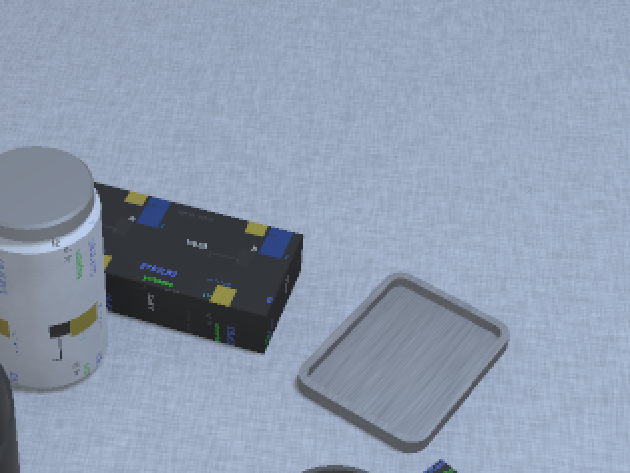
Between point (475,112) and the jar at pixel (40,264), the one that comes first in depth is the jar at pixel (40,264).
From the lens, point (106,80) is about 1.19 meters away.
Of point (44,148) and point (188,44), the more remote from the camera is point (188,44).
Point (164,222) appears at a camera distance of 1.01 meters.
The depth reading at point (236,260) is 0.99 meters.
